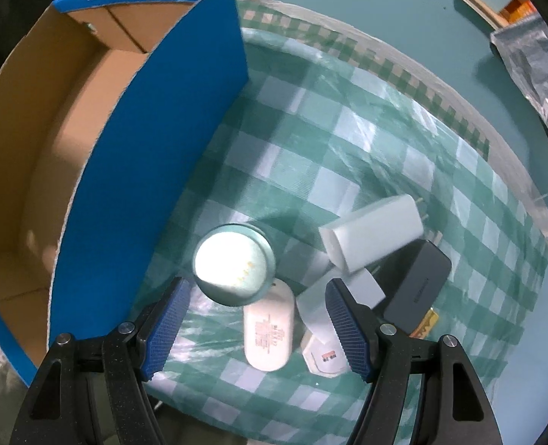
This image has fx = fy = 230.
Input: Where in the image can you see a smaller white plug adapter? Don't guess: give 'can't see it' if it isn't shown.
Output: (322,352)
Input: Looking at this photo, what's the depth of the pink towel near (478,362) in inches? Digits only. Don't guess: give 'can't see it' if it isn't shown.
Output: can't see it
